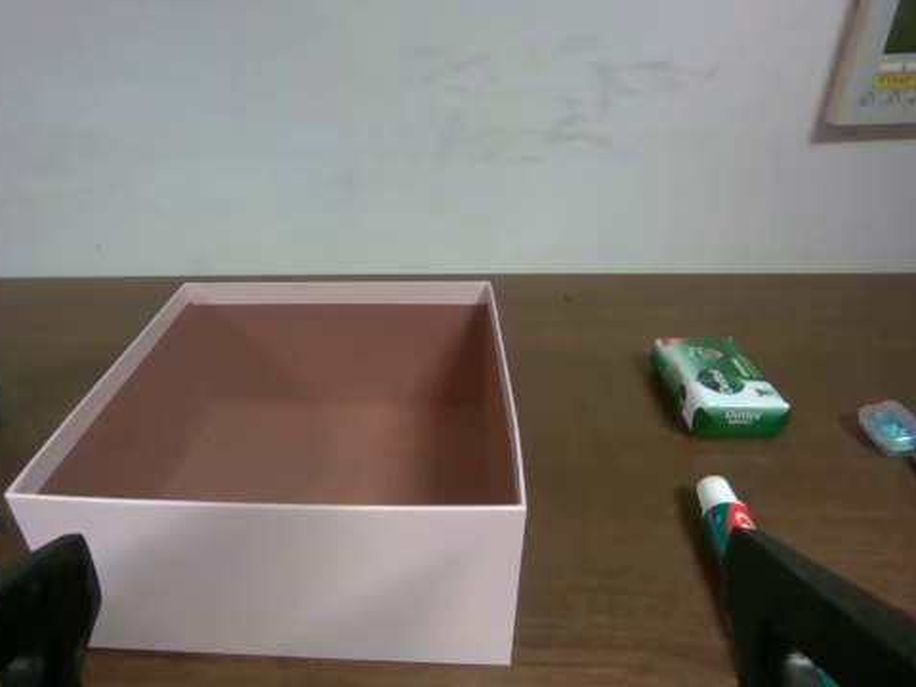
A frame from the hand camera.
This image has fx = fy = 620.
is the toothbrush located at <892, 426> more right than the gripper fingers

Yes.

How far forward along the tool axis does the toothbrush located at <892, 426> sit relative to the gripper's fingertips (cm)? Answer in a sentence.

Looking down the gripper's axis, the fingertips are behind the toothbrush located at <892, 426> by 24.7 centimetres.

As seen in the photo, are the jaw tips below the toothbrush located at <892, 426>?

Yes.

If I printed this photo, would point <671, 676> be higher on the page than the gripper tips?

No.

